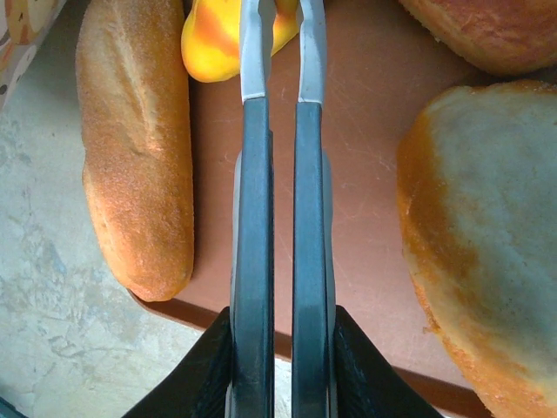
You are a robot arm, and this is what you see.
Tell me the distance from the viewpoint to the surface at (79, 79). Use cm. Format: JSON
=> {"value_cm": 18.6}
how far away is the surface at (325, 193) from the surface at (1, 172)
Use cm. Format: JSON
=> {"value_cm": 37.0}
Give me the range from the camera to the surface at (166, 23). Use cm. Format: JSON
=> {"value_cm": 18.1}
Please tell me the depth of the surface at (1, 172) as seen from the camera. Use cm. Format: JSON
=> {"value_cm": 32.7}
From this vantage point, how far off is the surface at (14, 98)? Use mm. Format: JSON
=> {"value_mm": 304}
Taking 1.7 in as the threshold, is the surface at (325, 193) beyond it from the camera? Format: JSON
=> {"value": true}
